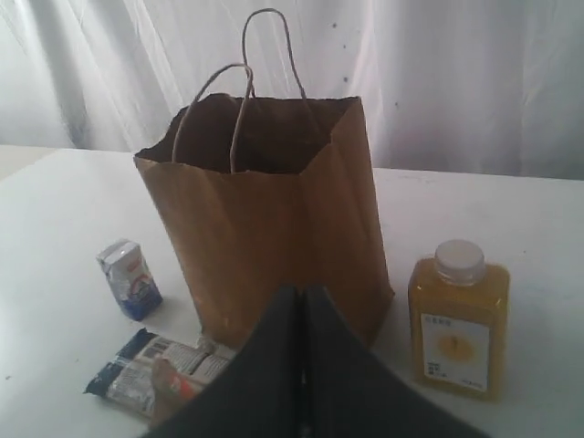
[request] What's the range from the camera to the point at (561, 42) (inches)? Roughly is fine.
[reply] around 28 in
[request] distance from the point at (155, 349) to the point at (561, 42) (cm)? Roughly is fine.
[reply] around 75 cm
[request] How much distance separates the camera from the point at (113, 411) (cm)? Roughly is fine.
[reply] around 50 cm
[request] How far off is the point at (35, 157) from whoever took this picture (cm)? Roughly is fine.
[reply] around 126 cm
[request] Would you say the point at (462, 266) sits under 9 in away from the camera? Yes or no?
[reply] no
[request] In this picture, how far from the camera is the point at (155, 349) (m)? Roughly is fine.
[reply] around 0.55 m
